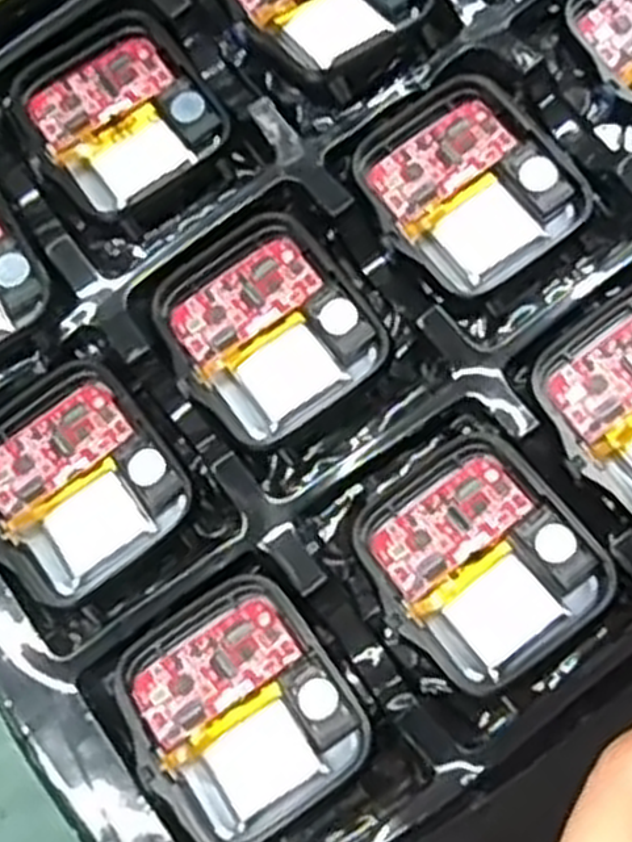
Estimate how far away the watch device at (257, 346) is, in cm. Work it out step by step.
Edge pixels: (215, 248), (332, 406)
True size ≈ 3.9 cm
Size in the image = √((332 - 215)² + (406 - 248)²) = 197 px
Focal length ≈ 1040 px
Distance = focal length × true size / size in the image = 1040 × 3.9 / 197 = 20.6 cm
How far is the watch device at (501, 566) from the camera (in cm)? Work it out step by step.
Edge pixels: (398, 478), (554, 651)
True size ≈ 4.3 cm
Size in the image = √((554 - 398)² + (651 - 478)²) = 233 px
Distance = focal length × true size / size in the image = 1040 × 4.3 / 233 = 19.2 cm
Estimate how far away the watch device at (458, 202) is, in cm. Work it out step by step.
Edge pixels: (413, 109), (530, 265)
True size ≈ 4.0 cm
Size in the image = √((530 - 413)² + (265 - 109)²) = 195 px
Distance = focal length × true size / size in the image = 1040 × 4.0 / 195 = 21.3 cm
